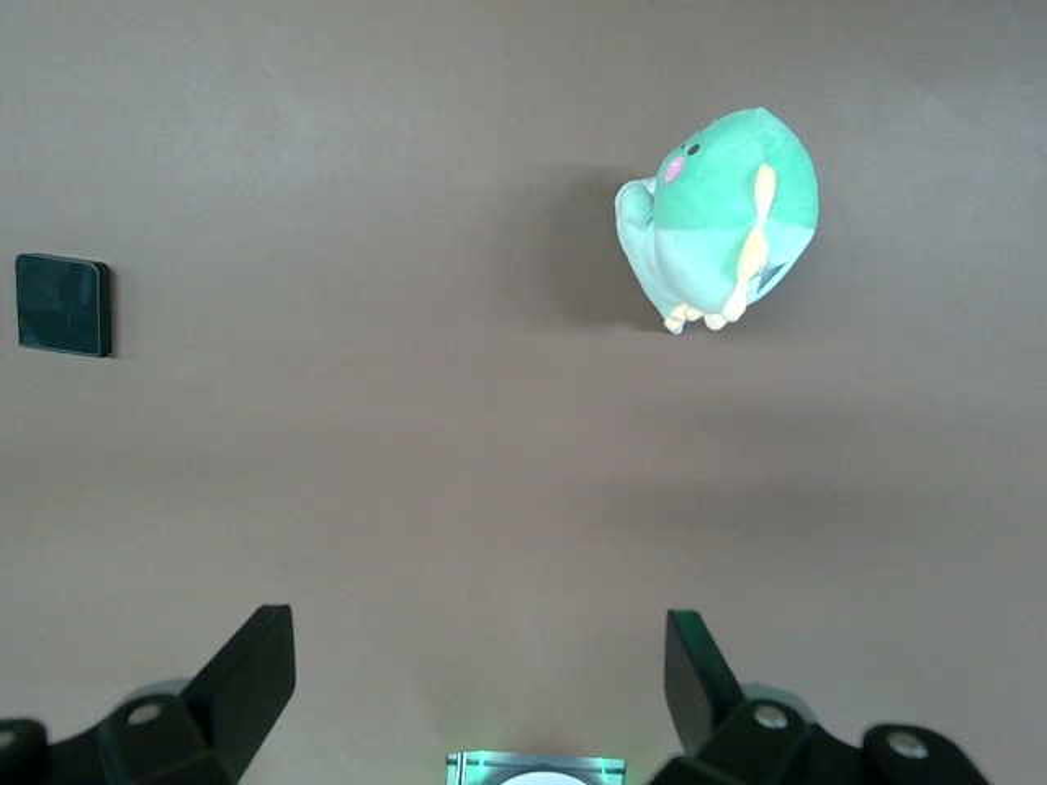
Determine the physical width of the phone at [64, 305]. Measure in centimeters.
8.1 cm

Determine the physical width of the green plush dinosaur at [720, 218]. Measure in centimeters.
11.0 cm

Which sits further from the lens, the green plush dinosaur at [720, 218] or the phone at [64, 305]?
the phone

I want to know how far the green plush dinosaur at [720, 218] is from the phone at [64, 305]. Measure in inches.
21.9 in

